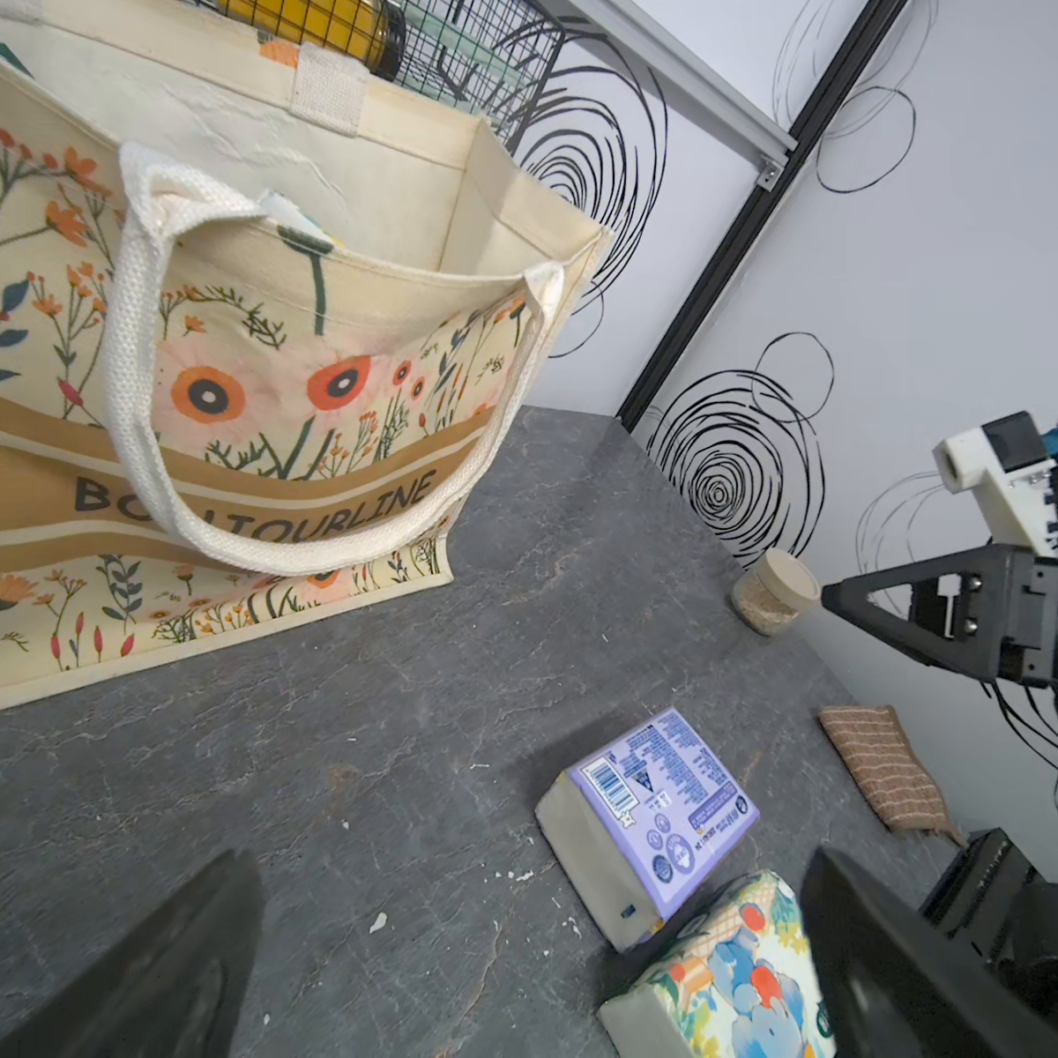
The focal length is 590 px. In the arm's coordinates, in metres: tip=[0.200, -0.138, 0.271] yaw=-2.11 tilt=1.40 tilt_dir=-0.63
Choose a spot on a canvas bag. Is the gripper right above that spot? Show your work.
Canvas bag: at (61, 398)
Spot straight below the gripper: below the image
Offset right in the image ≈ -0.166 m
Offset up in the image ≈ 0.174 m
Image right, in the arm's axes = (cos(yaw), sin(yaw)) = (cos(-2.11), sin(-2.11)) = (-0.513, -0.858)
Image up, in the arm's axes = (-sin(yaw), cos(yaw)) = (0.858, -0.513)
Move = offset right · image right + offset up · image up = -0.166 · (-0.513, -0.858) + 0.174 · (0.858, -0.513) = (0.234, 0.053) m
New position = tip + move = (0.200, -0.138) + (0.234, 0.053) = (0.434, -0.085) m
Distance to move = √(0.234² + 0.053²) = 0.240 m
Lined up (within 0.02 m)? 0.240 ≥ 0.02, so no
